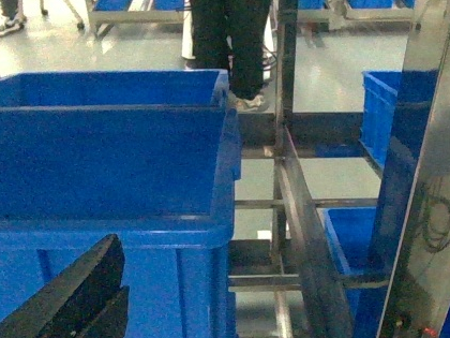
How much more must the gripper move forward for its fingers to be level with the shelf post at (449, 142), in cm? 8.5 cm
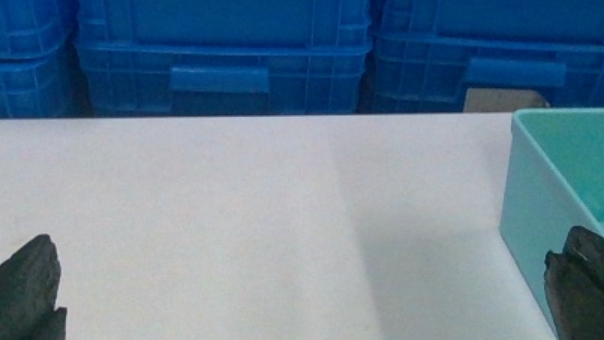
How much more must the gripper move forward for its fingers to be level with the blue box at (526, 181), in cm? 24.8 cm
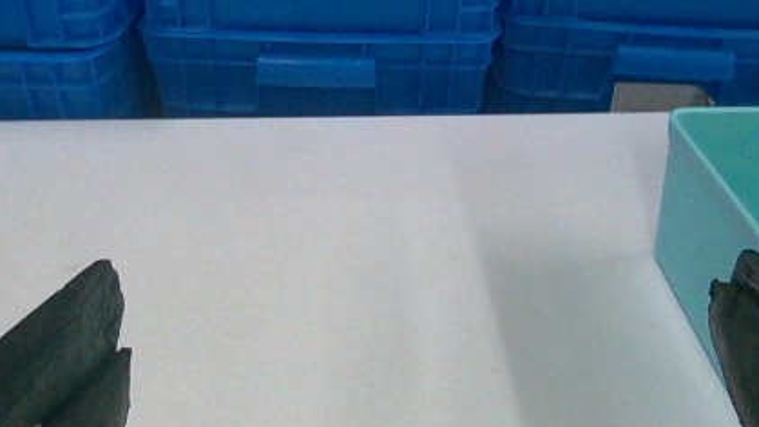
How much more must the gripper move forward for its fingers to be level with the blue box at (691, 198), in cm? 24.3 cm
